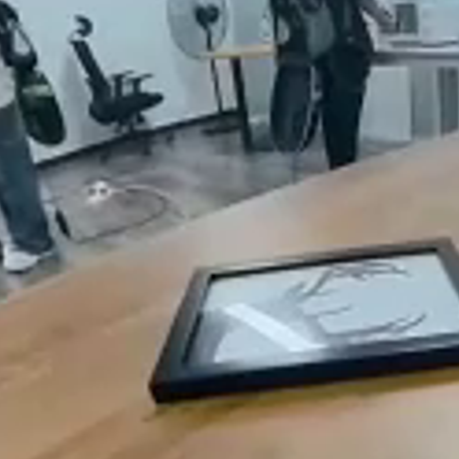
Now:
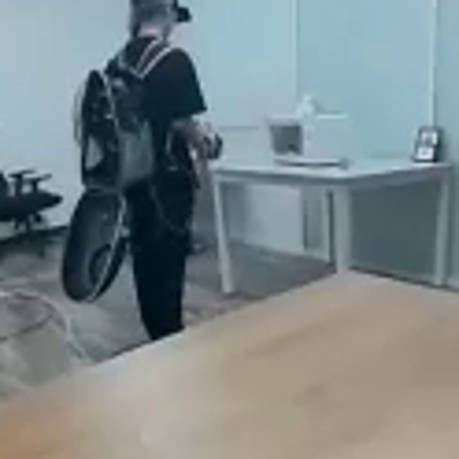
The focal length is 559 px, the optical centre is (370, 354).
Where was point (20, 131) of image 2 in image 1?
[117, 33]
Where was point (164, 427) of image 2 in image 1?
[418, 215]
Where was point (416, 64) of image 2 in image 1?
out of view
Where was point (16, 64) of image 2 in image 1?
out of view
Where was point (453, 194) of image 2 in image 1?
out of view
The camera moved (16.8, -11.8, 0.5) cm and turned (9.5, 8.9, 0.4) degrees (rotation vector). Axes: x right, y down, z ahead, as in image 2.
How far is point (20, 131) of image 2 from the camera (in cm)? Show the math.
Same point in image 1: (117, 33)
Lens distortion: too large to triangulate
Depth by eye ≈ 437.0 cm
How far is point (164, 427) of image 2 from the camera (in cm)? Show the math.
Same point in image 1: (418, 215)
Lens distortion: too large to triangulate
Depth by eye ≈ 54.0 cm
